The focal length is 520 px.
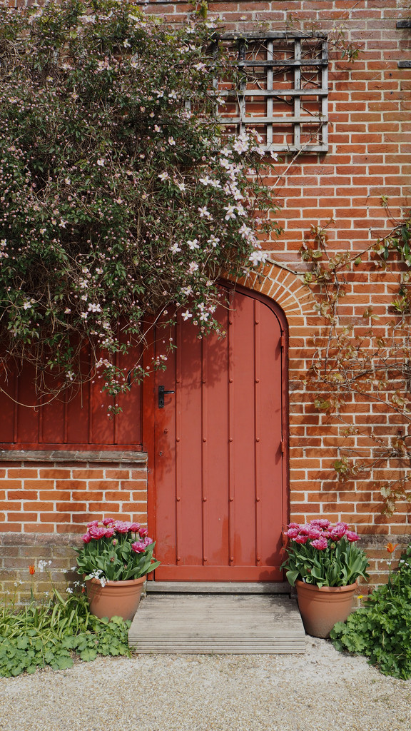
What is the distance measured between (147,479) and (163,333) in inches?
44.8

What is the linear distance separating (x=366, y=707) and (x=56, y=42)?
4.67 meters

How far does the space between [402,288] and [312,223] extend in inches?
33.1

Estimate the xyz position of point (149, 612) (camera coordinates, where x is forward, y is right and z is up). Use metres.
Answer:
(3.68, -0.40, -1.74)

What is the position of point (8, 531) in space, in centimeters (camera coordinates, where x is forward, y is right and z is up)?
(401, -152, -128)

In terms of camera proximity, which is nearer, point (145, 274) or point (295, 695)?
point (295, 695)

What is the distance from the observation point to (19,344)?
13.2 ft

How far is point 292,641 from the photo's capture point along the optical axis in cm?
339

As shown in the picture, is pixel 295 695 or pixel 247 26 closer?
pixel 295 695

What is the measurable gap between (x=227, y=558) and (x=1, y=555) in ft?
5.67

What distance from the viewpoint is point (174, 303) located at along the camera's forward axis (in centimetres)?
405

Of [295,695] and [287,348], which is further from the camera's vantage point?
[287,348]

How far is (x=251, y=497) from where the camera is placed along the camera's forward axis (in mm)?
3998

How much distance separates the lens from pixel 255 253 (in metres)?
3.49

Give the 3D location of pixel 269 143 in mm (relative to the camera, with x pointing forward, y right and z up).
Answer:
(3941, 484, 1680)

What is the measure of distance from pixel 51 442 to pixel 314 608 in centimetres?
229

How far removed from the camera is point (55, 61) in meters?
3.67

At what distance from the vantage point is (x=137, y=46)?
3596mm

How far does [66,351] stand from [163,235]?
1199 mm

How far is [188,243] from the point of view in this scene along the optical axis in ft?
11.3

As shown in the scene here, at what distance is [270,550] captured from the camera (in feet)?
13.0
